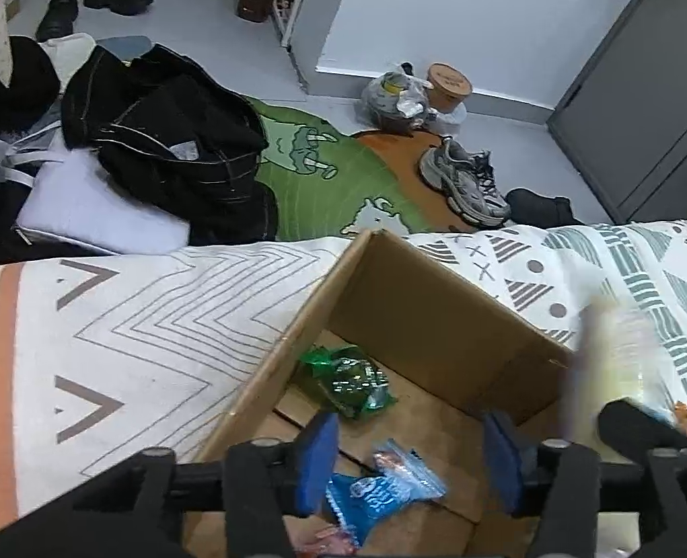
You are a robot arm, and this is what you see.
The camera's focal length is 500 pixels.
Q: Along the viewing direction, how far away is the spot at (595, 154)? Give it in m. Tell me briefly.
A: The camera sees the spot at (595, 154) at a depth of 1.484 metres.
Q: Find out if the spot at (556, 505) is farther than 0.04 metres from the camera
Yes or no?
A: yes
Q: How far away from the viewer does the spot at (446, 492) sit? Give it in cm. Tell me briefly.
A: The spot at (446, 492) has a depth from the camera of 26.7 centimetres.
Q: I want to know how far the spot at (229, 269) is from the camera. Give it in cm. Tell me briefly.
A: Seen from the camera, the spot at (229, 269) lies at a depth of 32.1 centimetres.
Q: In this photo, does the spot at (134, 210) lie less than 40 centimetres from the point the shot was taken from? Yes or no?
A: no
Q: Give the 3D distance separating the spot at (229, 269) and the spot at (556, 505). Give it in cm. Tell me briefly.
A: The real-world distance between the spot at (229, 269) and the spot at (556, 505) is approximately 27.7 centimetres.
